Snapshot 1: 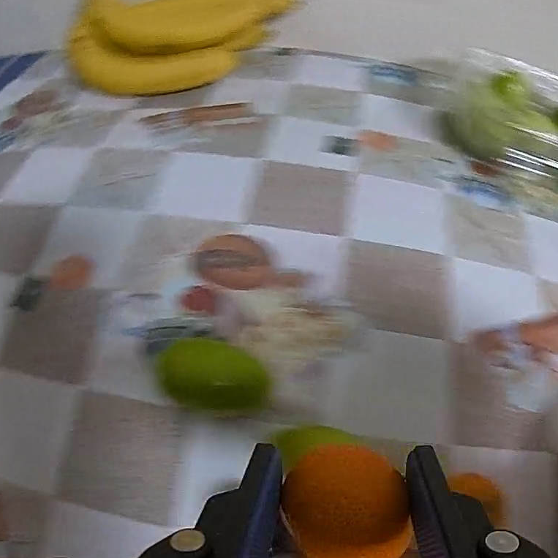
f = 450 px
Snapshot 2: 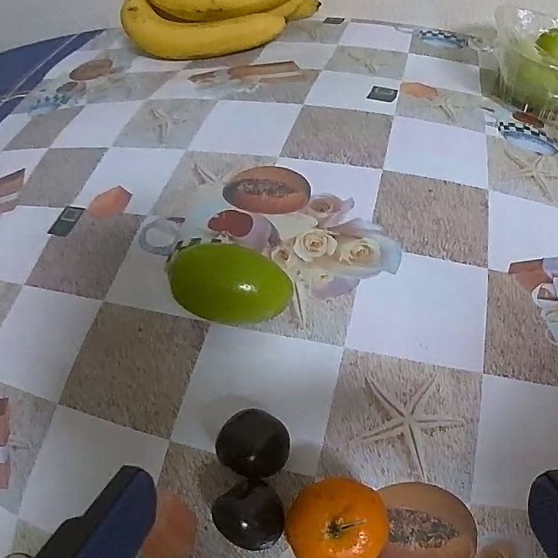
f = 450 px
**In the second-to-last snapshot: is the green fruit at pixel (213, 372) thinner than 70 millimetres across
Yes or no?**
yes

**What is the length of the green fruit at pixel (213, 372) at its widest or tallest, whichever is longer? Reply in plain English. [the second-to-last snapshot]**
57 millimetres, roughly.

